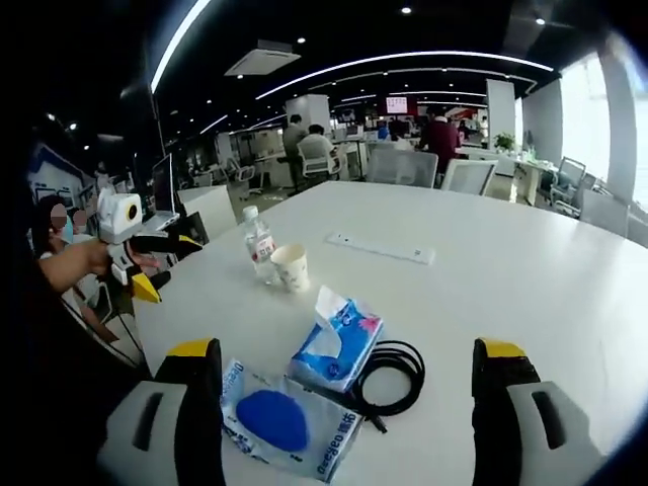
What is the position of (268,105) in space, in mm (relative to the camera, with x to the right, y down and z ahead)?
(-2032, -3859, 4683)

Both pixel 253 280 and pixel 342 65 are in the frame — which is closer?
pixel 253 280

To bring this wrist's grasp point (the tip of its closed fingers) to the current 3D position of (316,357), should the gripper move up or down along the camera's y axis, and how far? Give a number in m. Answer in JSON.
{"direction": "down", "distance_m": 0.084}

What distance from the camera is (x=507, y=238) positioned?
52.0cm

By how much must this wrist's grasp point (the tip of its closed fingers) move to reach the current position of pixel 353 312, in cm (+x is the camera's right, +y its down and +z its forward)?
(0.6, 4.8, 20.1)

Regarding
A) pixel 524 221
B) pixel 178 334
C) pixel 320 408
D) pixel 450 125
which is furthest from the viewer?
pixel 450 125

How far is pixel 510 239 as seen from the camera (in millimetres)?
514

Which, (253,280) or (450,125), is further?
(450,125)

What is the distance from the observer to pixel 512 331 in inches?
10.68

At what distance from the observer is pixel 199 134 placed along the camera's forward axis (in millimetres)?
4405

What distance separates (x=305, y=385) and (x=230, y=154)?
6148 millimetres

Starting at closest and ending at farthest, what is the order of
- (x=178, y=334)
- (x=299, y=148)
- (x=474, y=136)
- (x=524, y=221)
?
(x=178, y=334)
(x=524, y=221)
(x=299, y=148)
(x=474, y=136)

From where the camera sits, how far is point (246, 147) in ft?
16.02

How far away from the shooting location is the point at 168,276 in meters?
0.52

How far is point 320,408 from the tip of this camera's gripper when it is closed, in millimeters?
181

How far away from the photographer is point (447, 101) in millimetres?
4393

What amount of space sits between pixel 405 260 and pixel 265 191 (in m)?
4.48

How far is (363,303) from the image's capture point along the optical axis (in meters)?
0.40

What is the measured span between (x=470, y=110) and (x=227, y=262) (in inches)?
248.24

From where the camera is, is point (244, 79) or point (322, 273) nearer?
point (322, 273)

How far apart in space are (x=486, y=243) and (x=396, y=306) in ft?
1.18

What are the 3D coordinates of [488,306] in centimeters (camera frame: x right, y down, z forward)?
(28.1, 11.5, 33.5)

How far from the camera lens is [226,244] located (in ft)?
2.27

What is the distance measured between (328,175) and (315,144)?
0.56m

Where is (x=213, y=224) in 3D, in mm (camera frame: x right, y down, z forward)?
(-1351, -236, 1929)

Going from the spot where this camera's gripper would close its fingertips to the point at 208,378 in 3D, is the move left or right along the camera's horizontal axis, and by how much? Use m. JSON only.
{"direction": "left", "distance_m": 0.066}

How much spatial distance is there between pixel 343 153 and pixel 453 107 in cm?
366.2
